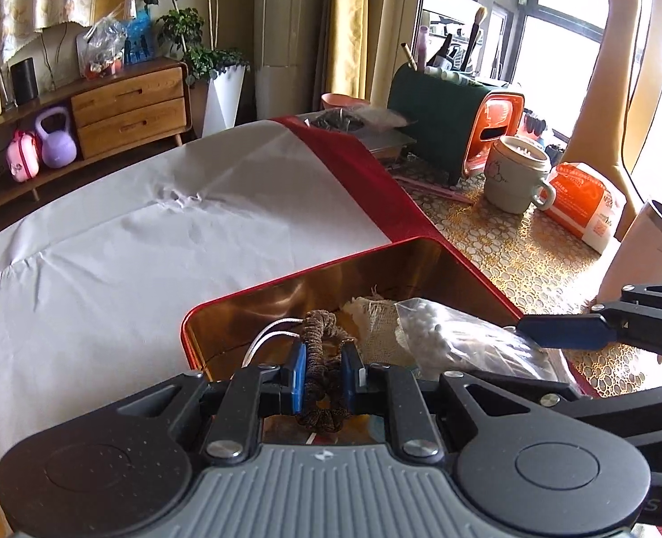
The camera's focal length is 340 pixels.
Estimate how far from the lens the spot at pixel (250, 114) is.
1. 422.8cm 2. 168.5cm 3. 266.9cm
2. 168.5cm
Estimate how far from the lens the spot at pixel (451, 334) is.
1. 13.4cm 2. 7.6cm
1. 13.4cm
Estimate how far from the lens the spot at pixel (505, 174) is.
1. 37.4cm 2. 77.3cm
1. 37.4cm
